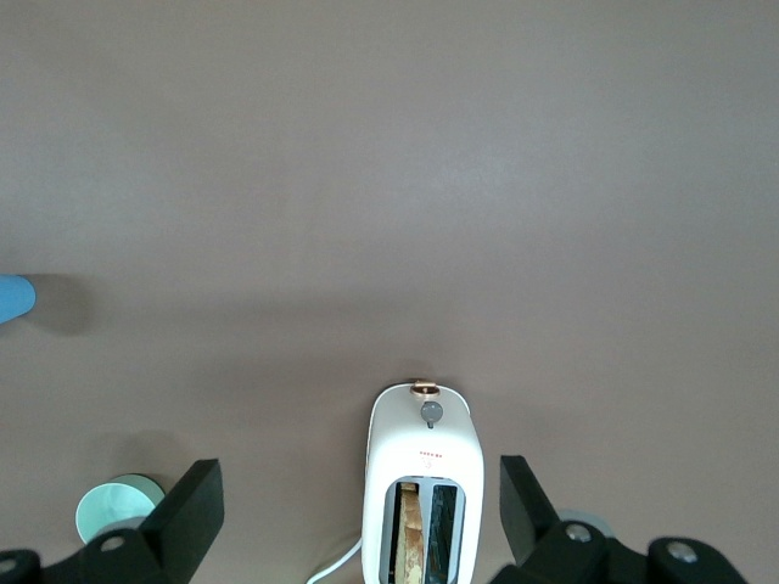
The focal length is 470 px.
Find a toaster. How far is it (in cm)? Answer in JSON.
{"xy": [424, 481], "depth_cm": 51.3}
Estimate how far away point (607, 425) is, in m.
0.660
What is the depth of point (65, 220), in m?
0.640
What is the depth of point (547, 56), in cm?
59.0
